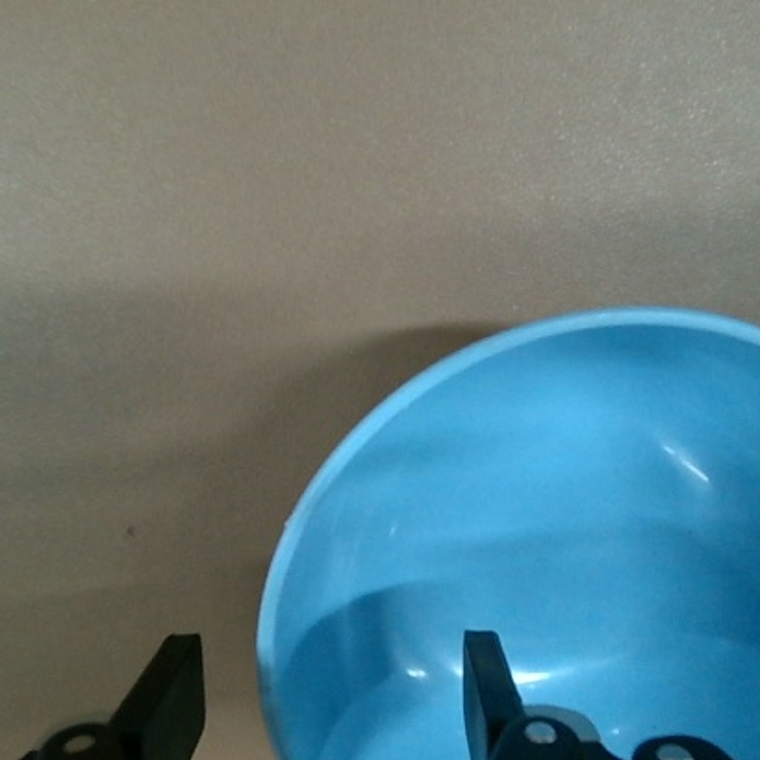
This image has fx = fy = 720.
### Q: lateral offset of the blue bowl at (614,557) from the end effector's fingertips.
Right: 7.1 centimetres

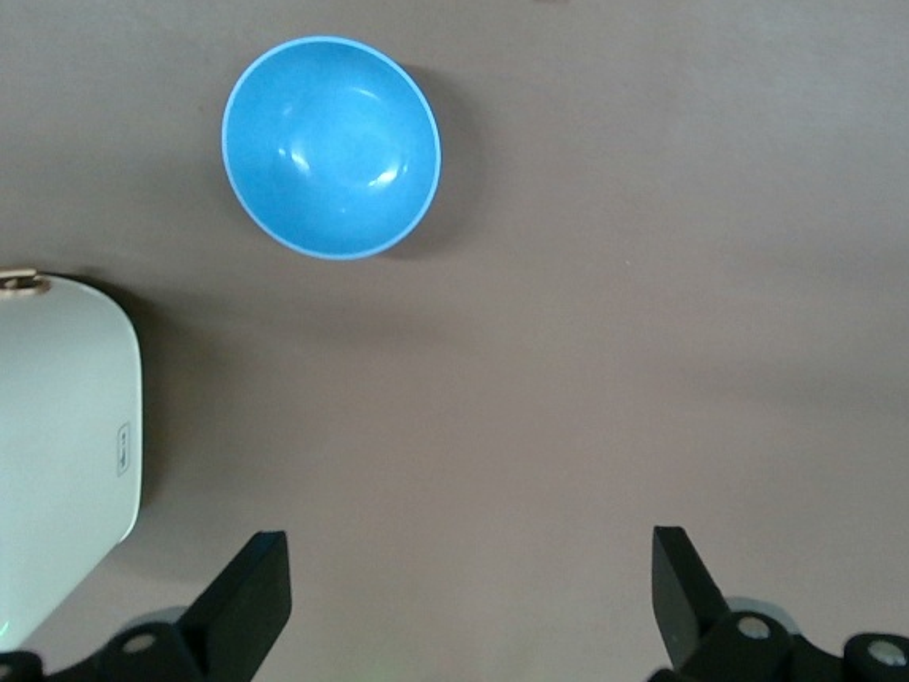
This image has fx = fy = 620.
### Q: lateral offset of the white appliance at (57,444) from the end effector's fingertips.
Left: 27.4 centimetres

